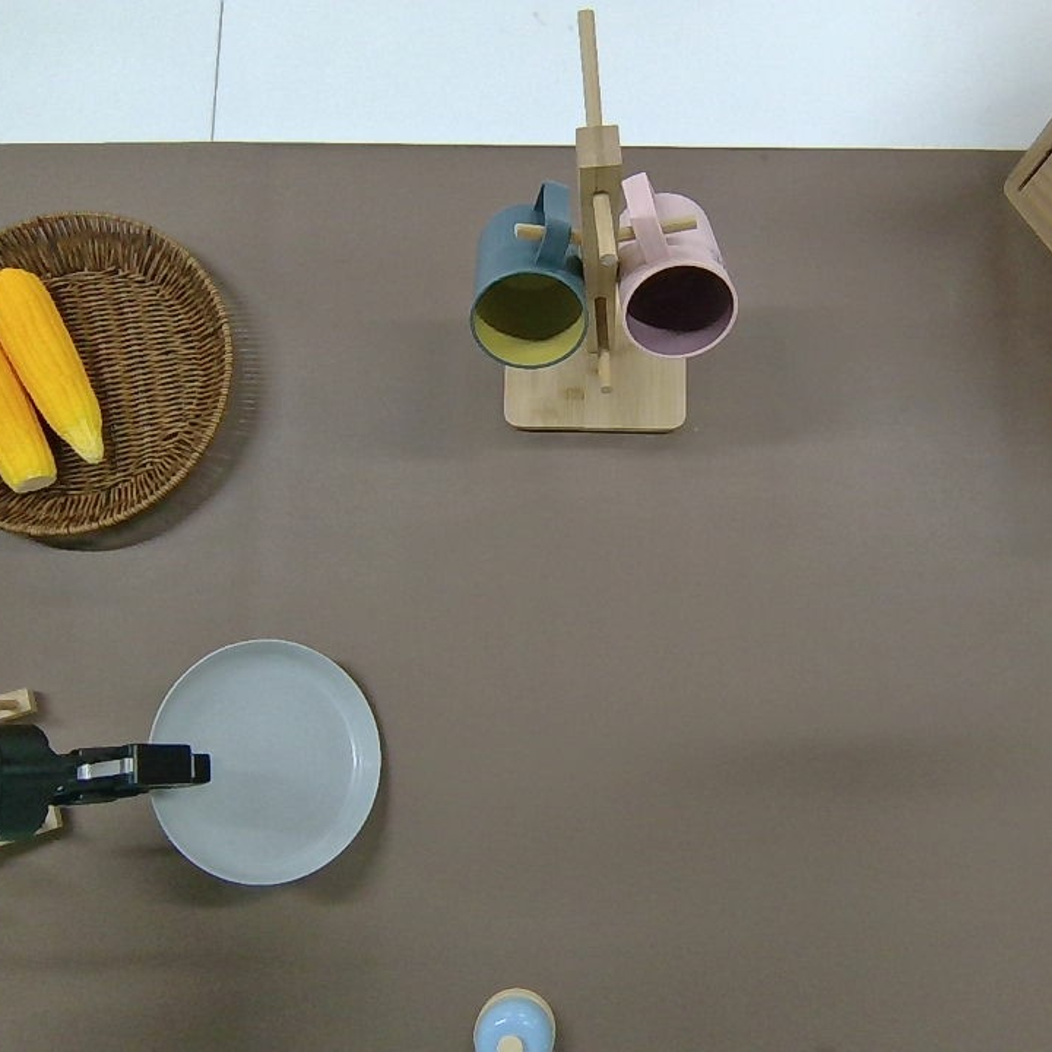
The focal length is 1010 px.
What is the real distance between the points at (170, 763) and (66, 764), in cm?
7.2
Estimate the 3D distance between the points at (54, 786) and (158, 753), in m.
0.065
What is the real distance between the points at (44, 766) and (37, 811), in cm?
2.8
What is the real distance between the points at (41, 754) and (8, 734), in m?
0.024
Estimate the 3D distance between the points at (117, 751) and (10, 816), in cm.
8.2
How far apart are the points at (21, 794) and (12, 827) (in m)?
0.023
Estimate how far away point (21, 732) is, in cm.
64.7
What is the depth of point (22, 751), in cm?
63.7
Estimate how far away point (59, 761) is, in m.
0.649
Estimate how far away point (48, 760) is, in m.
0.645
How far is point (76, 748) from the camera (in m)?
0.679
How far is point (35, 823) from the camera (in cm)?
64.0
